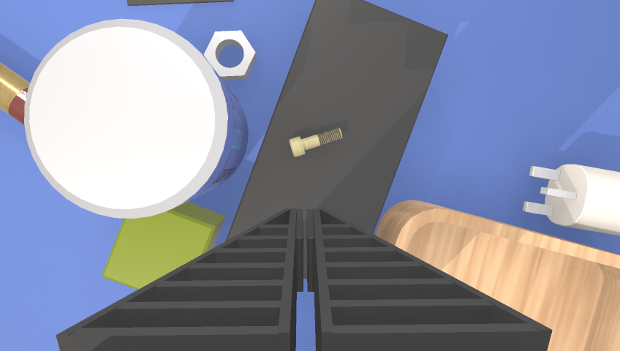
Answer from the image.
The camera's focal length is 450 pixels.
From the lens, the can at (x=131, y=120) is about 16.4 centimetres away.
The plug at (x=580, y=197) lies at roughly 25.4 centimetres from the camera.
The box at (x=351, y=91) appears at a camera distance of 23.2 centimetres.
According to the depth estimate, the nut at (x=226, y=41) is 26.3 centimetres from the camera.
